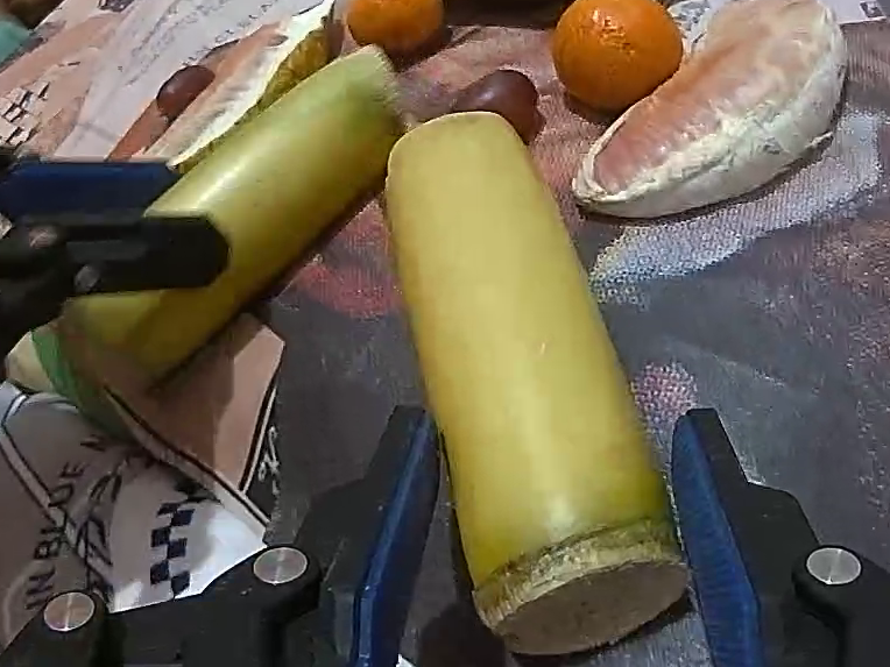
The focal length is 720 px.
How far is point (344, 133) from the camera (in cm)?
18.3
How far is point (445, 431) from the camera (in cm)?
11.9
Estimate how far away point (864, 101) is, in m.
0.187
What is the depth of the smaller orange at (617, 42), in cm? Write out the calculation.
Real span ≈ 3.6 cm
Edge pixels: (562, 82), (664, 9)
Span in the image = sqrt((664 - 562)^2 + (82 - 9)^2) = 125 px
Distance = focal length * real span / span in the image = 720 * 3.6 / 125 = 20.7 cm
